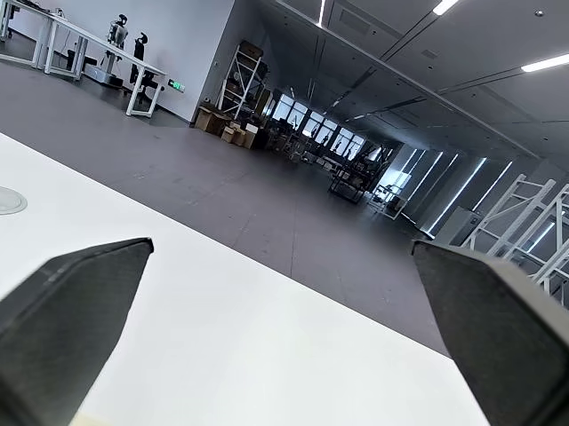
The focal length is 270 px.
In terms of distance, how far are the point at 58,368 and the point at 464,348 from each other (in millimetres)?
94

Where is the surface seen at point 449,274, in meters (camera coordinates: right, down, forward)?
(0.047, 0.013, 0.077)

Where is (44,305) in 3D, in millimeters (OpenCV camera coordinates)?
(-45, 14, 50)

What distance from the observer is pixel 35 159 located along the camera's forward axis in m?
0.374

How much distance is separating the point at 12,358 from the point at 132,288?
0.156 ft

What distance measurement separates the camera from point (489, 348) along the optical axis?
0.061m

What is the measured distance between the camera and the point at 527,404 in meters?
0.050

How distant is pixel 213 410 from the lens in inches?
7.95

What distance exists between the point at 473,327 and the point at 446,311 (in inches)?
0.50

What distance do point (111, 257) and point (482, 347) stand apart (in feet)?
0.321

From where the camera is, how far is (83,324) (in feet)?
0.207

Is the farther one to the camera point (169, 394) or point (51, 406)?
point (169, 394)

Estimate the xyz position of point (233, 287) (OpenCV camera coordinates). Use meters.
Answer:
(-0.063, 0.075, 0.337)

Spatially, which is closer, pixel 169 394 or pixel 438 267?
pixel 438 267

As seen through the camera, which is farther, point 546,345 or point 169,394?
point 169,394

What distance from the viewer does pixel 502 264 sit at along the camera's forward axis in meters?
0.062

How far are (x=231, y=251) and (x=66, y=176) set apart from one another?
0.819 feet

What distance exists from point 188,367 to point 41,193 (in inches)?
10.97

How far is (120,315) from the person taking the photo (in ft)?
0.272

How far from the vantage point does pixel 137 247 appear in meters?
0.091

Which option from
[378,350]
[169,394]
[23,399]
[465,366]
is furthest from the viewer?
[378,350]

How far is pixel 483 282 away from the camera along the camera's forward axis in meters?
0.063

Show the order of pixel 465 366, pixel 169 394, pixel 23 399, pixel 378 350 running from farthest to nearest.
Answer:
1. pixel 378 350
2. pixel 169 394
3. pixel 465 366
4. pixel 23 399
